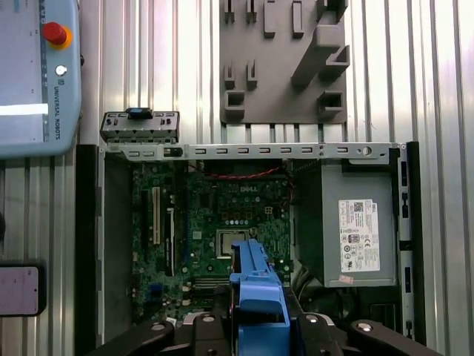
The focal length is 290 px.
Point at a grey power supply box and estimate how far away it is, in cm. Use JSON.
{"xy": [348, 231], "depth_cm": 31.6}
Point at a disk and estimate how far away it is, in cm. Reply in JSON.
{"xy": [258, 285], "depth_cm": 13.2}
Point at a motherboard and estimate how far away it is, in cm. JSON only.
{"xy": [223, 231], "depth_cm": 44.7}
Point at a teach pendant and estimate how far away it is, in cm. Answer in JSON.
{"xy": [37, 74], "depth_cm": 43.7}
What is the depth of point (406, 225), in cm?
30.7
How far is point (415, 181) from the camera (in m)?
0.306
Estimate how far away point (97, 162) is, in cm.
30.4
